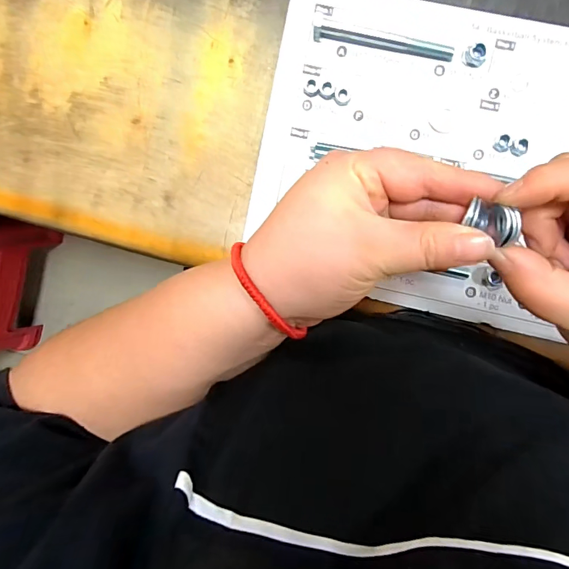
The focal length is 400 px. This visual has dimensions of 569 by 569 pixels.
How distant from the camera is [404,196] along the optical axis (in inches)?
7.45

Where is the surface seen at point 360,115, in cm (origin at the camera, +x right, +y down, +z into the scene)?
(6.2, -13.8, 31.6)

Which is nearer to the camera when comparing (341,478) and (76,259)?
(341,478)

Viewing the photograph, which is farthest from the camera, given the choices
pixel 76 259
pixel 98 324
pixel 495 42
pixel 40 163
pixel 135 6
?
pixel 76 259

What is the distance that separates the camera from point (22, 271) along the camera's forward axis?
104.1 cm

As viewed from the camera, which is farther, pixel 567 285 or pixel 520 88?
pixel 520 88

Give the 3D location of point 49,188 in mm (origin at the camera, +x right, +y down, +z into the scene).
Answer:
(-205, -86, 364)

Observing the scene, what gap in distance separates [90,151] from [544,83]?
379 millimetres

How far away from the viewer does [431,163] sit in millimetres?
182

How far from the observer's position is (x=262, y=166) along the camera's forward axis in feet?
1.092

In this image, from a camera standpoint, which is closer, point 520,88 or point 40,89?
point 520,88

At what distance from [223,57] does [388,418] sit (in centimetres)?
30.2

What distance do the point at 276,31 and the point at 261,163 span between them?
0.353 feet

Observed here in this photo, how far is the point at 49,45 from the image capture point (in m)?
0.343

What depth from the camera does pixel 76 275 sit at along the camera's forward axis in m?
1.226

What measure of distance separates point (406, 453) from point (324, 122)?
24.8 centimetres

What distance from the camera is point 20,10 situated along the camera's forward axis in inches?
13.43

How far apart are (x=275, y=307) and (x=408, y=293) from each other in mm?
180

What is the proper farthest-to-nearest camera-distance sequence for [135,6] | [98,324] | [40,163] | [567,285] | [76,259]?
[76,259]
[40,163]
[135,6]
[98,324]
[567,285]

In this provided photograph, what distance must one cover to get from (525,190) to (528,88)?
0.198 metres

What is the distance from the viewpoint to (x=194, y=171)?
13.69 inches

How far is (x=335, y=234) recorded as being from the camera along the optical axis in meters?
0.178

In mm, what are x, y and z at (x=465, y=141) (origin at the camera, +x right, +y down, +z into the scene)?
(147, -116, 310)
